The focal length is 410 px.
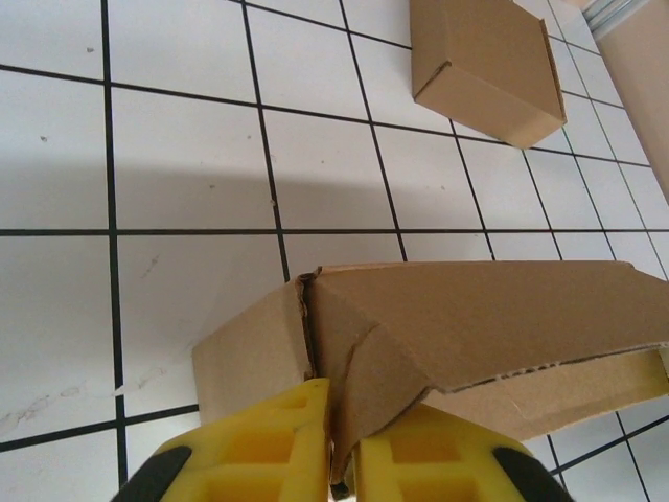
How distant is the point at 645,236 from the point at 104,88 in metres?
0.601

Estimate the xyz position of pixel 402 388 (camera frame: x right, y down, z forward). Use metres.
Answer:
(0.012, 0.023, 0.072)

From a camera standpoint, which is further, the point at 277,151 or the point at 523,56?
the point at 523,56

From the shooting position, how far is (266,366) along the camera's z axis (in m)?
0.130

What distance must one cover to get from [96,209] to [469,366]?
0.223 meters

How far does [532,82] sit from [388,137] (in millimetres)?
171

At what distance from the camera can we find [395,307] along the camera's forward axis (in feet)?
0.309

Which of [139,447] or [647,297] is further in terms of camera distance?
[139,447]

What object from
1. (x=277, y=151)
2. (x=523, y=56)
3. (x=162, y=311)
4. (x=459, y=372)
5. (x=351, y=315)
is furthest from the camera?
(x=523, y=56)

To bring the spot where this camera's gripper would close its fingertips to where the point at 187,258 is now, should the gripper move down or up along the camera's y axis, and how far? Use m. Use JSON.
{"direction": "up", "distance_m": 0.031}

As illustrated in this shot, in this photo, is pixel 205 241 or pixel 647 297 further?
pixel 205 241

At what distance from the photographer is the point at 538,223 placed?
418 mm

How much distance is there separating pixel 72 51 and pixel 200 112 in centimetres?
8.1

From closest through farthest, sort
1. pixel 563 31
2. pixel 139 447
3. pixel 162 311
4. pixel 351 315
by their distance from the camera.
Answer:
1. pixel 351 315
2. pixel 139 447
3. pixel 162 311
4. pixel 563 31

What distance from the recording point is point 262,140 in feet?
0.970

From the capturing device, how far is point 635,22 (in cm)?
64.7

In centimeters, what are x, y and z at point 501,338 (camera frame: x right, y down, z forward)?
(3.7, 1.9, 9.0)

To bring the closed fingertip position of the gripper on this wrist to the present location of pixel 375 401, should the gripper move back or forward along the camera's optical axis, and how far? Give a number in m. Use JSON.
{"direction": "back", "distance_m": 0.018}

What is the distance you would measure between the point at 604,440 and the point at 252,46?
0.440 meters

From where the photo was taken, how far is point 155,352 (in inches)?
8.58

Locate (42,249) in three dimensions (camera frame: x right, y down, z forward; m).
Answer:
(-0.149, -0.002, 0.210)

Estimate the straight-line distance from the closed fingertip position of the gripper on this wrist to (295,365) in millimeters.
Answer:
22

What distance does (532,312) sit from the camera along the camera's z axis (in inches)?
4.27

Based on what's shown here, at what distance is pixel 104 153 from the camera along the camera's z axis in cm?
24.1

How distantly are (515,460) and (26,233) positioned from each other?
24.0 cm

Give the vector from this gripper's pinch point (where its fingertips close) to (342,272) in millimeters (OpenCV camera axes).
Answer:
(1, -29, 20)

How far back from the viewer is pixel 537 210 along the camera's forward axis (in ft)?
1.396
